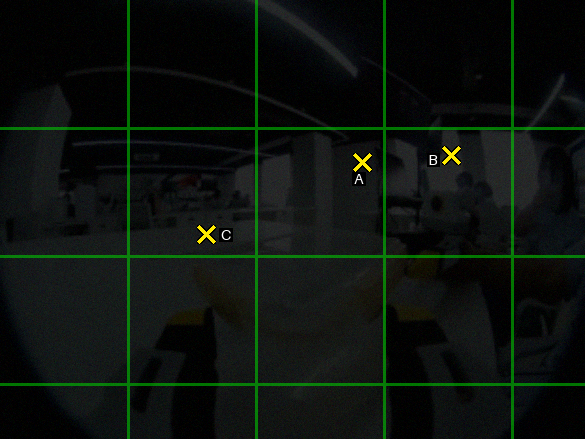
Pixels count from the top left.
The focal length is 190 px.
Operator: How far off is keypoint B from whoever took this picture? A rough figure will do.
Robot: About 319 centimeters.
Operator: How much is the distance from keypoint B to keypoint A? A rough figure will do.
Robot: About 236 centimeters.
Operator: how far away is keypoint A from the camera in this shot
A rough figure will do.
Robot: About 461 centimeters.
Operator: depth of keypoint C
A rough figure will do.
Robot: About 69 centimeters.
